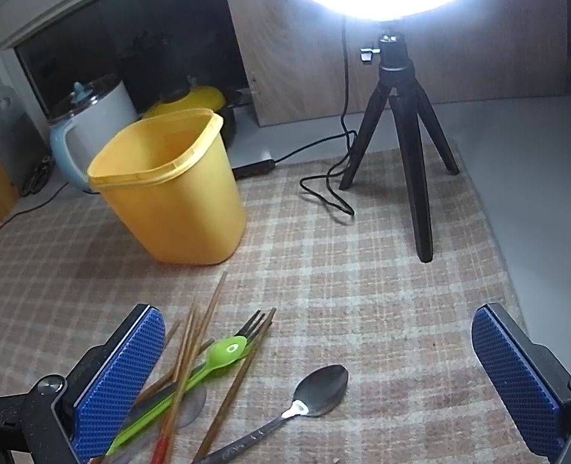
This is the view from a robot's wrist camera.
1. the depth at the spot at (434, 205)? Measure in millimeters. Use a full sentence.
Measured from the camera, the spot at (434, 205) is 384 millimeters away.
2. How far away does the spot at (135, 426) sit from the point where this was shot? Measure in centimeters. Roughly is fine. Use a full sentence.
The z-distance from the camera to the spot at (135, 426) is 27 centimeters.
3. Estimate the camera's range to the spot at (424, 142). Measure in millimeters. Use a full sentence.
The depth of the spot at (424, 142) is 470 millimeters.
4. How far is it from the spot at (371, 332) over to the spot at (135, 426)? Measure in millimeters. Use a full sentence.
The spot at (135, 426) lies at a distance from the spot at (371, 332) of about 226 millimeters.
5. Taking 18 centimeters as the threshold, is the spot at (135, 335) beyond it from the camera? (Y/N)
N
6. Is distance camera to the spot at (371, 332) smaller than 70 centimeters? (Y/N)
Y
